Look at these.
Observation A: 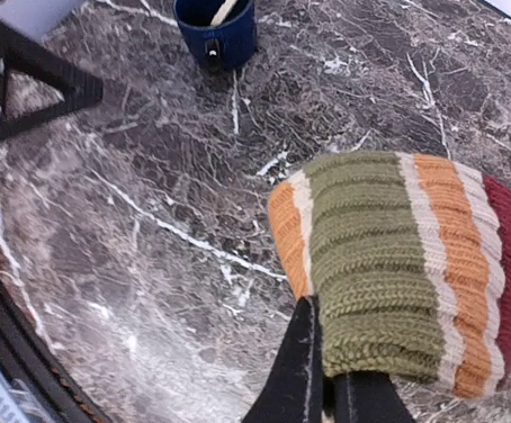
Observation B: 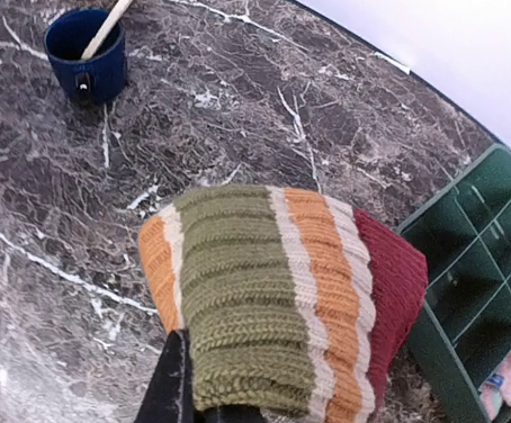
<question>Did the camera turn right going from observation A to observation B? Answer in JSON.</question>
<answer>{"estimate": "yes"}</answer>
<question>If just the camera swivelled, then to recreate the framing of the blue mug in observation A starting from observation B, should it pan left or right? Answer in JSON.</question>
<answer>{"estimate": "left"}</answer>
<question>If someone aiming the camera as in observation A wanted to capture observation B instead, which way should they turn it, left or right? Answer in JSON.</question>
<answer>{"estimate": "right"}</answer>
